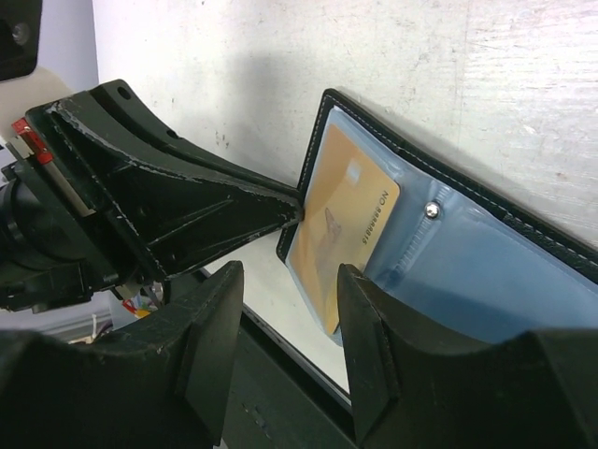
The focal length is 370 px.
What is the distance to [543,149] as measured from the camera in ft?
0.357

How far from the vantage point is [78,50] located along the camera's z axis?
2.024ft

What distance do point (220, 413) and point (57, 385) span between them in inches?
3.08

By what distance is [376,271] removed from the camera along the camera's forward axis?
0.504ft

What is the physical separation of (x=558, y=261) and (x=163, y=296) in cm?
39.6

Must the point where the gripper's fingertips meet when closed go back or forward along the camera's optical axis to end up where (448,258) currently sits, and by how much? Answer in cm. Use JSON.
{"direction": "back", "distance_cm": 2.1}

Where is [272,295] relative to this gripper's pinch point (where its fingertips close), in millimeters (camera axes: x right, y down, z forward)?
(-13, 29, 95)

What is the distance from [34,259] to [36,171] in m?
0.067

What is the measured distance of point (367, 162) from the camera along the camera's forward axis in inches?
5.97

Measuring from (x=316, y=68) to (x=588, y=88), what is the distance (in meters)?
0.117

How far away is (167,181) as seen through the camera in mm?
176

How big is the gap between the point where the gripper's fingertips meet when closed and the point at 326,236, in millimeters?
36

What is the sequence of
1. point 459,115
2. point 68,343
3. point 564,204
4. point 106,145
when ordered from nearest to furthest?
point 68,343 → point 564,204 → point 459,115 → point 106,145

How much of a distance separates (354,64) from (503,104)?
0.070 m

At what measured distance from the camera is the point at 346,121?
16.2 centimetres

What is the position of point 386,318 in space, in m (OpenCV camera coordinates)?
(0.021, 0.023, 0.087)

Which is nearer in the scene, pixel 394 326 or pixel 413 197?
pixel 394 326

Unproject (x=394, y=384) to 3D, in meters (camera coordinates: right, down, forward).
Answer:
(0.018, 0.030, 0.067)

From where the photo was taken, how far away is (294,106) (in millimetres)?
201

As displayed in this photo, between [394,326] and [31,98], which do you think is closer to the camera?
[394,326]

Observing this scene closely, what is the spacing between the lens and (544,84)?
10.7 cm

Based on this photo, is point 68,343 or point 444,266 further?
point 444,266

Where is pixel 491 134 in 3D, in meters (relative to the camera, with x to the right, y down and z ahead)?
(0.064, -0.029, 0.120)

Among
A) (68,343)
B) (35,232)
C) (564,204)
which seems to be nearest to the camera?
(68,343)

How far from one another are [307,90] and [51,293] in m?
0.358

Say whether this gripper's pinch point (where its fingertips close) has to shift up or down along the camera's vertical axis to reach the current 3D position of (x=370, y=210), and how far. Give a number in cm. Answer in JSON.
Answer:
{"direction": "up", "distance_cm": 2.4}

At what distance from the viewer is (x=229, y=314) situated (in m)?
0.116
